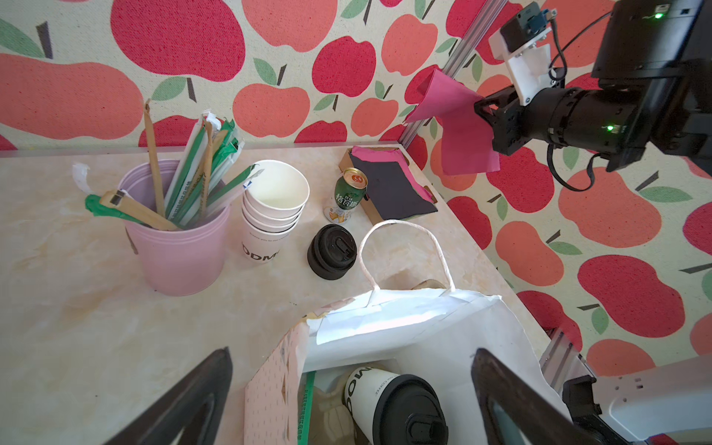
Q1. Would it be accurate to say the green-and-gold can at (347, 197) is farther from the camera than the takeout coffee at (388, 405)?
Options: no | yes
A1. yes

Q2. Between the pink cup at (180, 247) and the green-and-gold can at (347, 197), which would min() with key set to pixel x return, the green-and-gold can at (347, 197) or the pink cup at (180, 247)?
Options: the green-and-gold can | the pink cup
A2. the pink cup

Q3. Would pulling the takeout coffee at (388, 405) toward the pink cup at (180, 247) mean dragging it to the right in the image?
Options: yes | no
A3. no

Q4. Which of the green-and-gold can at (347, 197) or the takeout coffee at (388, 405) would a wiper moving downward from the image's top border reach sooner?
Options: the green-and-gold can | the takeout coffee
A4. the green-and-gold can

